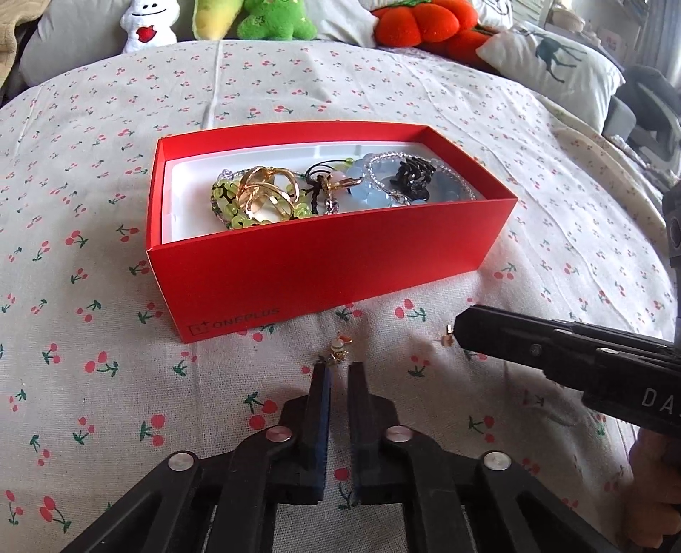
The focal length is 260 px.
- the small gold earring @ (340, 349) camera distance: 14cm.
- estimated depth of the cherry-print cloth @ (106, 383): 10cm.
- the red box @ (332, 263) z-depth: 13cm.
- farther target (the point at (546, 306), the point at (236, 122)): The point at (236, 122).
